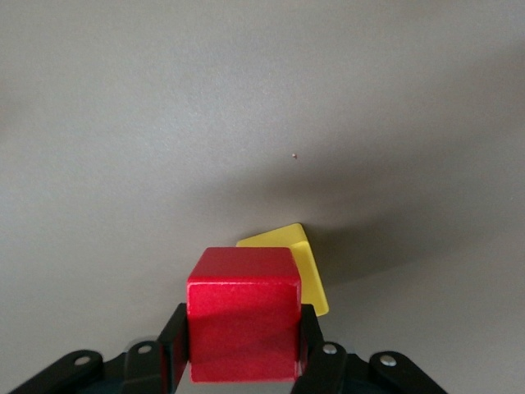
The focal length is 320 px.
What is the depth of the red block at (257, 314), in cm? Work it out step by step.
Actual span ~ 5.1 cm
Endpoints: (186, 314), (300, 314)
Span in pixels = 300 - 186 = 114 px
Depth = focal length * actual span / span in pixels = 320 * 5.1 / 114 = 14.3 cm
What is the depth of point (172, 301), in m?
0.25
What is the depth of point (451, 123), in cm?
22.4
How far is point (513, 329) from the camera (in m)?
0.25
